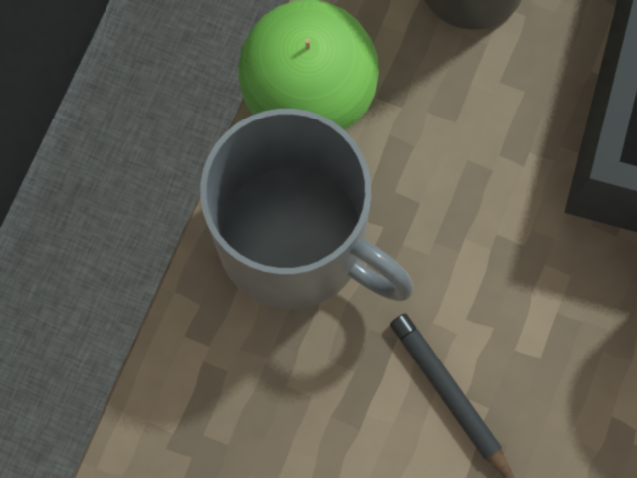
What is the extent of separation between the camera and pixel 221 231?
75.3 cm

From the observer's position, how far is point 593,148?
2.312 feet

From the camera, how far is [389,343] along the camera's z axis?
74.3cm

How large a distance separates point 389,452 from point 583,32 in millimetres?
278

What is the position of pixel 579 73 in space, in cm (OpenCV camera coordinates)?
(15.6, -9.9, 77.9)

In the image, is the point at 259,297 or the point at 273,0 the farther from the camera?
the point at 273,0

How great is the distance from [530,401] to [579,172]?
0.133 metres

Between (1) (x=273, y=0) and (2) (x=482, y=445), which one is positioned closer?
(2) (x=482, y=445)

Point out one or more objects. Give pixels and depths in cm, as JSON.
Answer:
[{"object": "mug", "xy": [294, 211], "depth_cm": 75.6}]

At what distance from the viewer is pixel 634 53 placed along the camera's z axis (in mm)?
702

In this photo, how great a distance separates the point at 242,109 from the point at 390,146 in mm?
91

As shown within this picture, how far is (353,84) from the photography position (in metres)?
0.712

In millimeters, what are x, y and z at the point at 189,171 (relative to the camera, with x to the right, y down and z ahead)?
(-154, -80, 1553)

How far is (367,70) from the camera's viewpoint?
71.9 cm

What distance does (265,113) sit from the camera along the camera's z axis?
0.666m

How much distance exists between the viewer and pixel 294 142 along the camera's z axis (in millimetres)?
715

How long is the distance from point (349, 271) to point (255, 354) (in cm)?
7.4

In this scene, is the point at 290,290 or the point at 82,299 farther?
the point at 82,299
